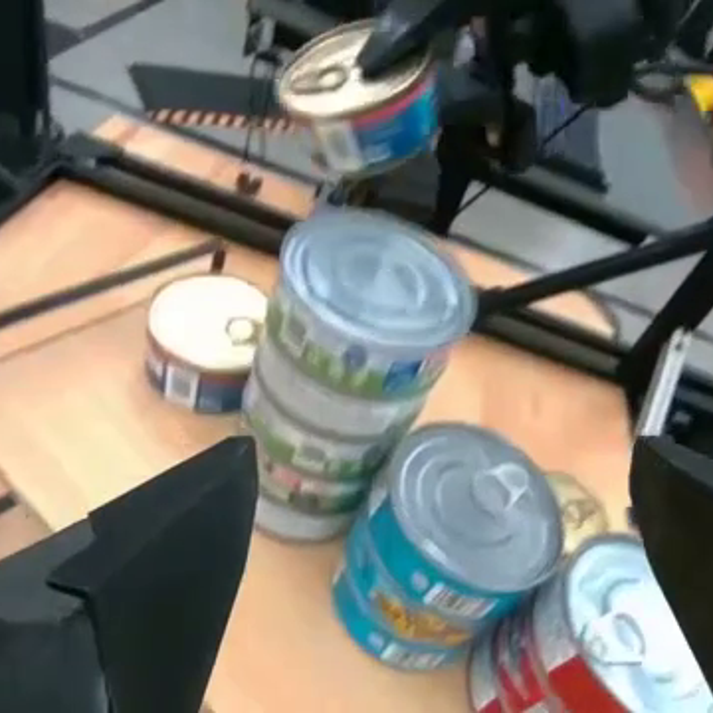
Q: In camera terms, the target is the top tin at (x=468, y=488): what left/right, up/down and forward/back move should the green-labelled tuna tin at (x=371, y=305) make to get there?
A: right 45 millimetres, then down 81 millimetres, then forward 34 millimetres
Q: Compared to the top tin at (x=468, y=488), is the blue-labelled salmon tin at (x=416, y=656) down or up on screen?
A: down
Q: Does the green-labelled tuna tin at (x=371, y=305) come in wider than 40 millimetres? (yes/no)
A: yes
